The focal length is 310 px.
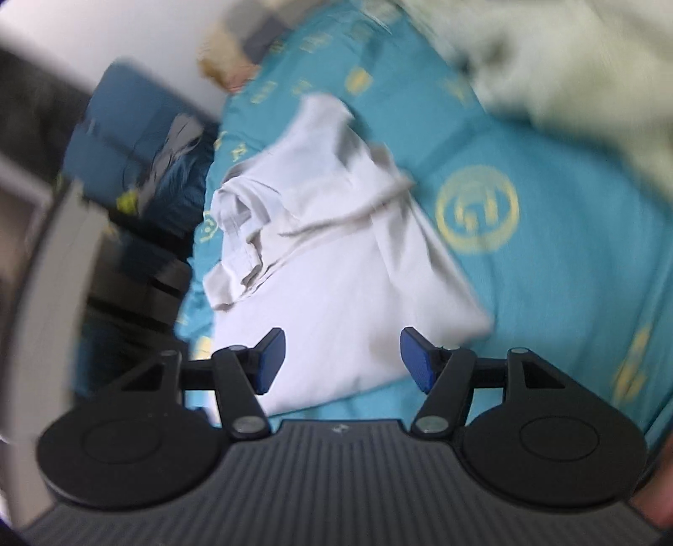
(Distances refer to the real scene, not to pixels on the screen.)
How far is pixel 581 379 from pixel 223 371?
20.2 cm

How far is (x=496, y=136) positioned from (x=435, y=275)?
0.16 m

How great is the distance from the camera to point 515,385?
0.07 m

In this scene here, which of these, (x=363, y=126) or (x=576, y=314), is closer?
(x=576, y=314)

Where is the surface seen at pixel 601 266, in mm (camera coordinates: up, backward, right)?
(-4, -168, 187)

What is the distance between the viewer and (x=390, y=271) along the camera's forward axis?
248mm

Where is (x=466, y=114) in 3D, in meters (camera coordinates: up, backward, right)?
(0.163, -0.299, 0.138)

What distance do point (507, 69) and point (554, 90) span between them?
5.9 cm

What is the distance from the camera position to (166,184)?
0.98 meters

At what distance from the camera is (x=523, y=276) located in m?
0.20

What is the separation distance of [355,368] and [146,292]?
2.01 meters

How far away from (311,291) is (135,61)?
53.88 inches

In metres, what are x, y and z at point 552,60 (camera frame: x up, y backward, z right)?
(0.144, -0.151, 0.151)

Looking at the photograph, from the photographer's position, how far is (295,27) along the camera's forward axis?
719mm

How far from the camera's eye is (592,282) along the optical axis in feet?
0.55

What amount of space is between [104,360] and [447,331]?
6.019 ft

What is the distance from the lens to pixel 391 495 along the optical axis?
1.45 inches

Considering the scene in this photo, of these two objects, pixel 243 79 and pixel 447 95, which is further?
pixel 243 79

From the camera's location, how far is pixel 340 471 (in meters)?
0.04

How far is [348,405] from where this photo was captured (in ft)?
0.75

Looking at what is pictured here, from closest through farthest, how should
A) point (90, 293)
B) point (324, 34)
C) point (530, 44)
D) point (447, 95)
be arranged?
1. point (530, 44)
2. point (447, 95)
3. point (324, 34)
4. point (90, 293)

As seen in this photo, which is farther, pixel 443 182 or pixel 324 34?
pixel 324 34

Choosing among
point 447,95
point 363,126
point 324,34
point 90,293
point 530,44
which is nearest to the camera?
point 530,44
